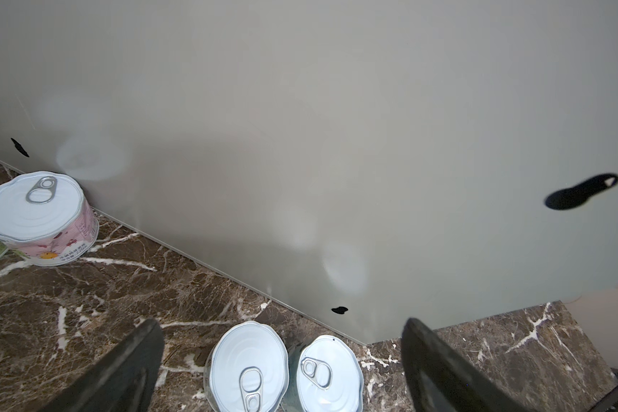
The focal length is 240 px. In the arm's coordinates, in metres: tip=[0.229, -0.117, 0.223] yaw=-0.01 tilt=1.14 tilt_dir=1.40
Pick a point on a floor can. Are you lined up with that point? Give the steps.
Floor can: at (246, 368)
Where the gripper would land if lowered straight down: (218, 368)
Error right in the image ≈ 0.025 m
Error up in the image ≈ 0.001 m
Image right, in the arm's axes = (cos(yaw), sin(yaw)) = (cos(-0.01), sin(-0.01)) = (1.000, -0.010)
Image up, in the arm's axes = (-sin(yaw), cos(yaw)) = (0.010, 1.000)
Move = error right · image right + error up · image up = 0.025 · (1.000, -0.010) + 0.001 · (0.010, 1.000) = (0.025, 0.001) m
Goal = tip + move = (0.229, -0.117) + (0.025, 0.001) = (0.254, -0.116) m
Length of the move = √(0.025² + 0.001²) = 0.025 m
Lined up (within 0.02 m)? 0.025 ≥ 0.02, so no
